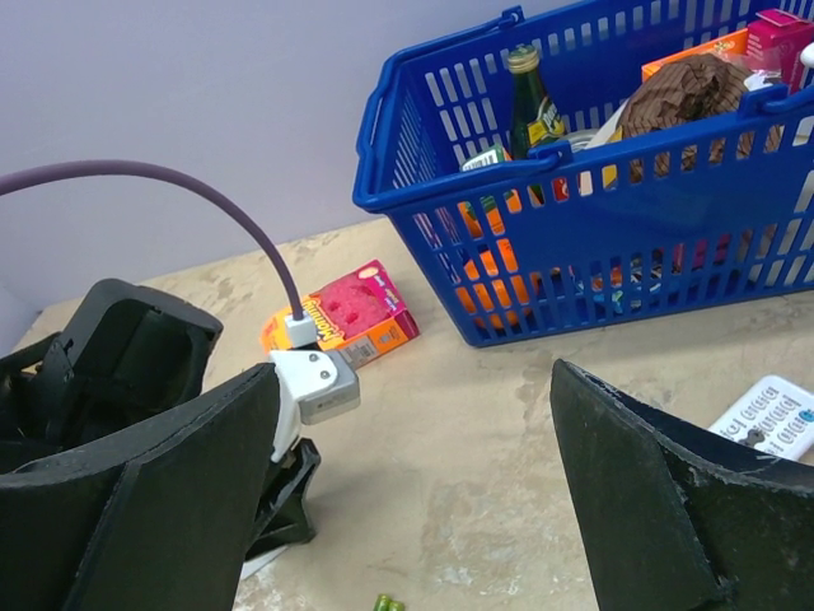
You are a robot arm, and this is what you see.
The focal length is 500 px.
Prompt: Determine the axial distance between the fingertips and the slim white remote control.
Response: 7.9 centimetres

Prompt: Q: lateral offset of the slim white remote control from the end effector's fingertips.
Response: Right 24.3 centimetres

